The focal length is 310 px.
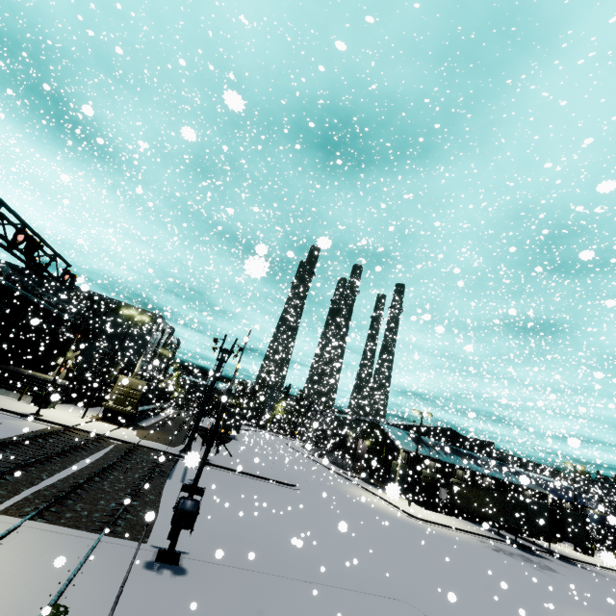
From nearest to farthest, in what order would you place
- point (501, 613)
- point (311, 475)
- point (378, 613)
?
point (378, 613) → point (501, 613) → point (311, 475)

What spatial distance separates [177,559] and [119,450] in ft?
45.9

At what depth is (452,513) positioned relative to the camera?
130 ft

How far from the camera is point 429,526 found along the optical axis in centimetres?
2723

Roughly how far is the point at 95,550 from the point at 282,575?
5720 mm

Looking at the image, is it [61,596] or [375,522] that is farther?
[375,522]

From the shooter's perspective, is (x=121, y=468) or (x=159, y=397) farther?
(x=159, y=397)

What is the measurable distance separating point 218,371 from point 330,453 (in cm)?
3631

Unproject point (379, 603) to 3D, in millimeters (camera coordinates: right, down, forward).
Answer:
(2406, 9932, 10336)

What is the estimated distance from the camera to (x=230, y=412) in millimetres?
44688

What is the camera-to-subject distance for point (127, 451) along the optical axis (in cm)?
1969

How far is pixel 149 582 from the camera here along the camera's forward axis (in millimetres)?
7832

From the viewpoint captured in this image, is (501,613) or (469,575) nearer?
(501,613)

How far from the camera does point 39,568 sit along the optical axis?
23.5ft

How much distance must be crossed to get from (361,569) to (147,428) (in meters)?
25.5

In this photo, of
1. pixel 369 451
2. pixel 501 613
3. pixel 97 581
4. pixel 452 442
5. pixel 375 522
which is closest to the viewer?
pixel 97 581

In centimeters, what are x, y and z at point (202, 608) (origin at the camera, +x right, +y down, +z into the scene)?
(-256, 731, 748)

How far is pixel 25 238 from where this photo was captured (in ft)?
38.2

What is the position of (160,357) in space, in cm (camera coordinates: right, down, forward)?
(-3190, 1070, 6650)

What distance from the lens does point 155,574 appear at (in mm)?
8250

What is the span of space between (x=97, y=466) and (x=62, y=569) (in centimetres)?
1014

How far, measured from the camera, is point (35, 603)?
6.16 metres

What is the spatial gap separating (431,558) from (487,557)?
313 inches
